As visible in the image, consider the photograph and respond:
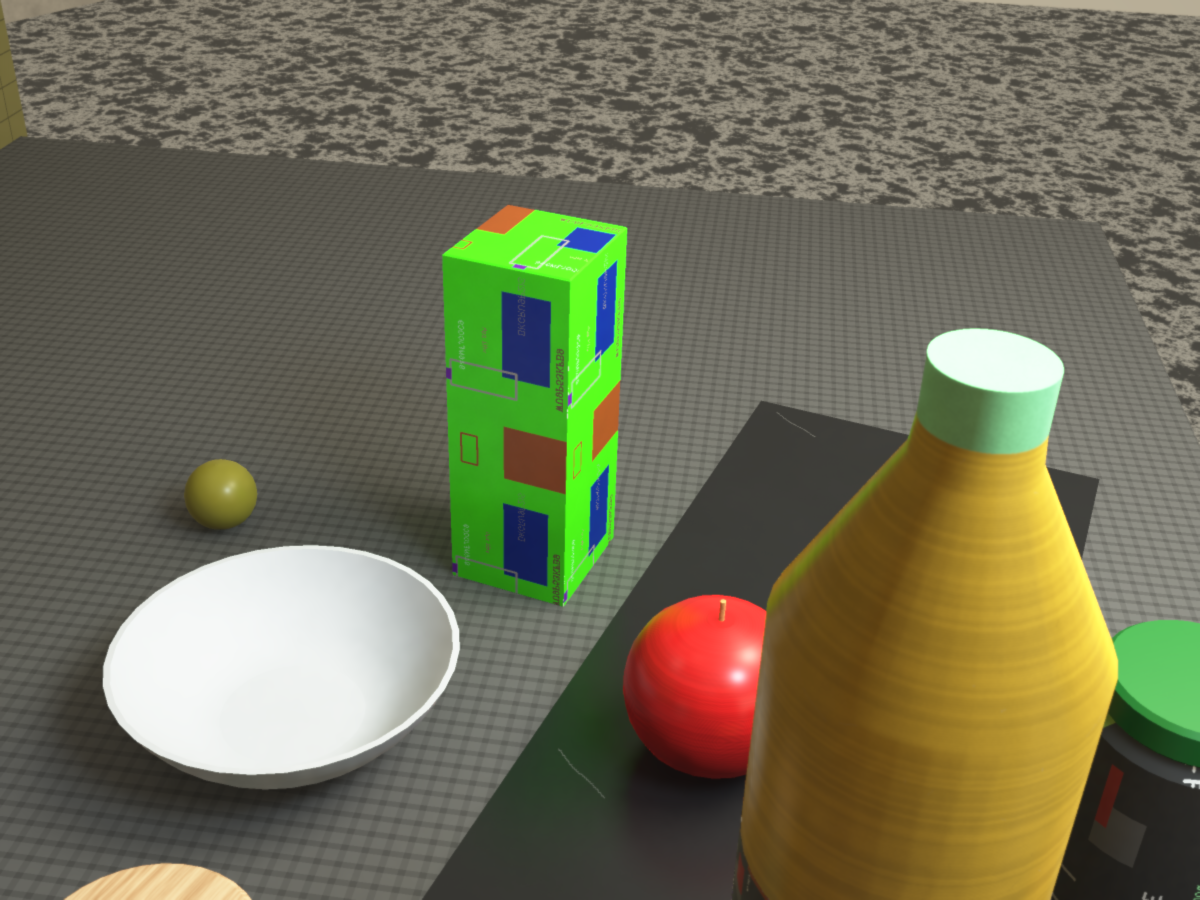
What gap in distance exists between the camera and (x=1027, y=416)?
29.8 cm

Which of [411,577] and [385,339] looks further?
[385,339]

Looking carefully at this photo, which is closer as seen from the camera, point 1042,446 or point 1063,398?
point 1042,446

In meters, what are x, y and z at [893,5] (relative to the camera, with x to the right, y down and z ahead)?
(0.991, -1.501, 4.592)

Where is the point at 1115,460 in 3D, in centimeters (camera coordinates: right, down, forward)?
(32.9, 0.7, 86.8)

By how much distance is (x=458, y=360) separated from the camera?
2.199ft

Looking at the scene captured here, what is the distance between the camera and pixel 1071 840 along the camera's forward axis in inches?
20.09

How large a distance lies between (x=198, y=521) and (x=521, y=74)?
10.567 feet

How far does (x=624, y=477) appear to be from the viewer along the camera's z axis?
833 millimetres

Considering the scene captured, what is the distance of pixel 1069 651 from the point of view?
0.317 m

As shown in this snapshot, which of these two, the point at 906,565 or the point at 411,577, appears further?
the point at 411,577

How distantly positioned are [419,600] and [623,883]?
6.95 inches

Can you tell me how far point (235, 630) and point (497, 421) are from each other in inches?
6.54

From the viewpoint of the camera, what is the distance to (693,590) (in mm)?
738

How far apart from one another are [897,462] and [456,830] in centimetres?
34.0

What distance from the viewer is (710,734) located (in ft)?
1.896

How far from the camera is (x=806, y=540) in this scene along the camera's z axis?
78.1cm
